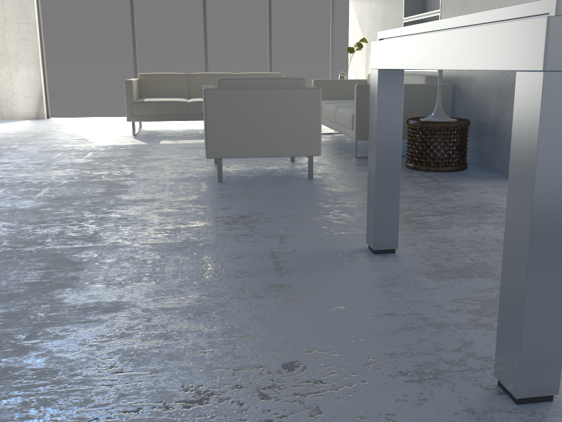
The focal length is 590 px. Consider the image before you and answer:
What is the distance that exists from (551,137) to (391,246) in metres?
1.21

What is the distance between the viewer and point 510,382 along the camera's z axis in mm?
1297

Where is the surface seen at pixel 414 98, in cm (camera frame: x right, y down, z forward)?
(107, -90, 464)

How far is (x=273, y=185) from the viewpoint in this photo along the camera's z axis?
145 inches

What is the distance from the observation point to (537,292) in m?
1.22

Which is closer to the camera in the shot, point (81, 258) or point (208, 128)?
point (81, 258)

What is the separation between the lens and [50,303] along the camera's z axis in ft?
6.18

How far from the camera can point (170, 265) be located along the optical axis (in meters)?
2.22

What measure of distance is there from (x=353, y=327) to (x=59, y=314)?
88cm

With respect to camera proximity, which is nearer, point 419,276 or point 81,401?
point 81,401

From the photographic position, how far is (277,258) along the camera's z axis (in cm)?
229

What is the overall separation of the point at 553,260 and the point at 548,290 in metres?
0.07

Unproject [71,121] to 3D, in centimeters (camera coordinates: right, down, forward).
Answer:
(-287, -123, 814)

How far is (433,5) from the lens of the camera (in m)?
5.57

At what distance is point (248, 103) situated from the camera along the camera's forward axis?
3693mm

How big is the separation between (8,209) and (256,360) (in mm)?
2157

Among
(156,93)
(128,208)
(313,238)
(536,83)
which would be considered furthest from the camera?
(156,93)

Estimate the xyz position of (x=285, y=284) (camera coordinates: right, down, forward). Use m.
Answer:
(0.02, 0.25, 2.02)

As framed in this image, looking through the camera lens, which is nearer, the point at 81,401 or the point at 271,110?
the point at 81,401

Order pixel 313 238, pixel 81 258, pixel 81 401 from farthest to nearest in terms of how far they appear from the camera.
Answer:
pixel 313 238 → pixel 81 258 → pixel 81 401

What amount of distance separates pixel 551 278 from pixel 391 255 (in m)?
1.10

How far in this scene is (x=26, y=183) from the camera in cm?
380

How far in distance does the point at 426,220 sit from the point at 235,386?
1.68 meters
